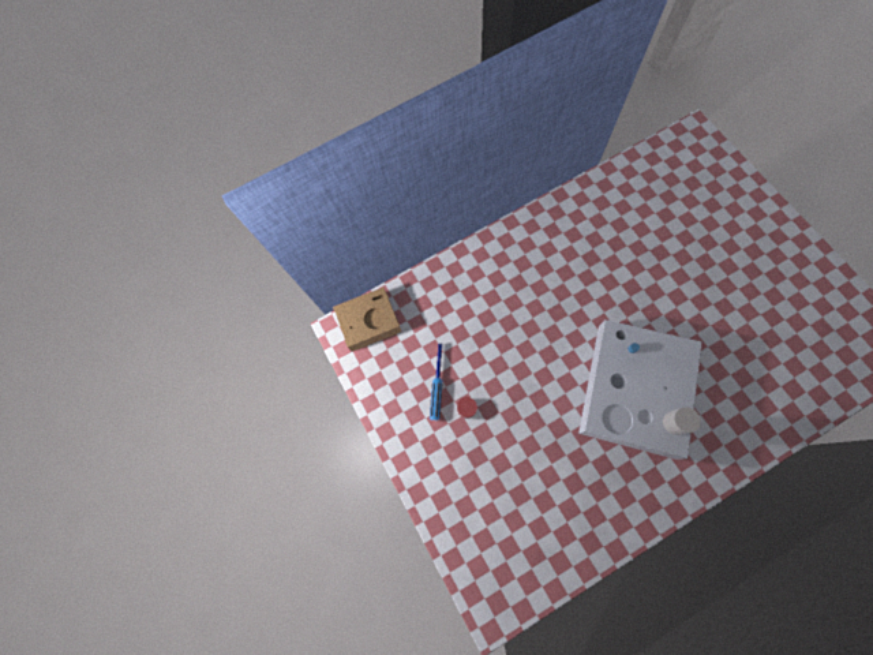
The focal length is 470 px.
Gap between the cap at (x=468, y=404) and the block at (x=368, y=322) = 18.1 cm
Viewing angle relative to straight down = 18 deg
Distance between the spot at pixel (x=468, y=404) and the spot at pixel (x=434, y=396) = 6.6 cm
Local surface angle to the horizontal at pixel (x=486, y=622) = 0 deg
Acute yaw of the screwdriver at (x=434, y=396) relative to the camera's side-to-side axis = 86 deg
